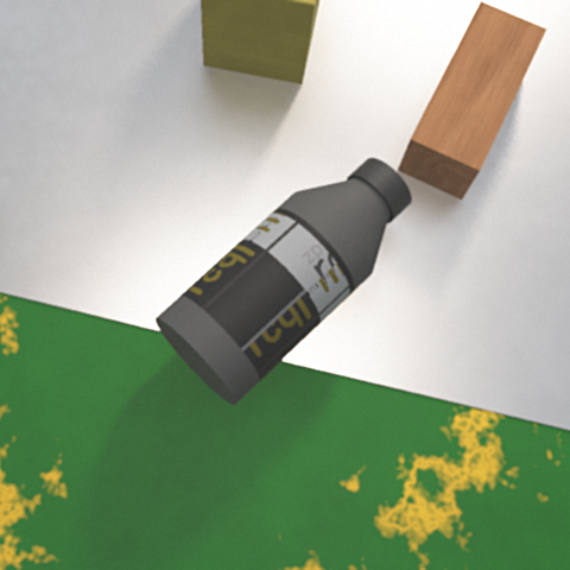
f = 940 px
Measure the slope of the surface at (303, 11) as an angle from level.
Roughly 90 deg.
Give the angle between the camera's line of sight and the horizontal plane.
Roughly 72 deg.
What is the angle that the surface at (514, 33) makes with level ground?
Roughly 0 deg.
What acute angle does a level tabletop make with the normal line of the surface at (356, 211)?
Roughly 60 deg.
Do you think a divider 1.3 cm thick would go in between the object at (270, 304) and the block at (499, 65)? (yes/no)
Yes.
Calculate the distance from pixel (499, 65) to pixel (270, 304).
Roughly 17.2 cm.
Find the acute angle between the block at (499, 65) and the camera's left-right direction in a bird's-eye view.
Roughly 64 deg.
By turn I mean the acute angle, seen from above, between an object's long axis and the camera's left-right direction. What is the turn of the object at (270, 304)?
Roughly 45 deg.
